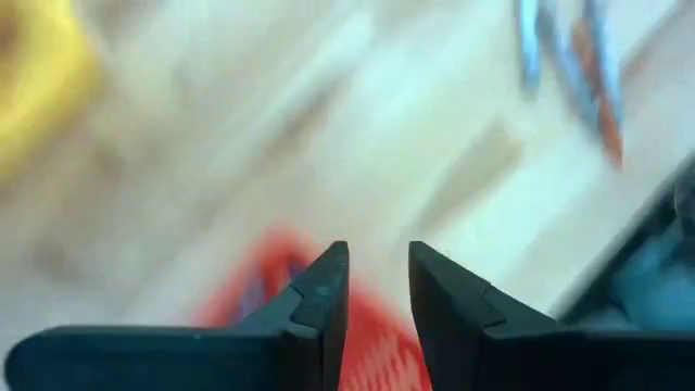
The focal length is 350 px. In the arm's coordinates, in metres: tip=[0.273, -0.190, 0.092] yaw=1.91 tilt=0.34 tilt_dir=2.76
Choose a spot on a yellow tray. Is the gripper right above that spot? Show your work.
Yellow tray: at (49, 74)
Going straight down, the gripper lands at: (327, 214)
Error right in the image ≈ -0.140 m
Error up in the image ≈ 0.076 m
Image right, in the arm's axes = (cos(yaw), sin(yaw)) = (cos(1.91), sin(1.91)) = (-0.333, 0.943)
Image up, in the arm's axes = (-sin(yaw), cos(yaw)) = (-0.943, -0.333)
Move = error right × image right + error up × image up = -0.140 × (-0.333, 0.943) + 0.076 × (-0.943, -0.333) = (-0.025, -0.157) m
New position = tip + move = (0.273, -0.190) + (-0.025, -0.157) = (0.248, -0.347) m
Length of the move = √((-0.025)² + (-0.157)²) = 0.159 m
Lined up (within 0.02 m)? 0.159 ≥ 0.02, so no
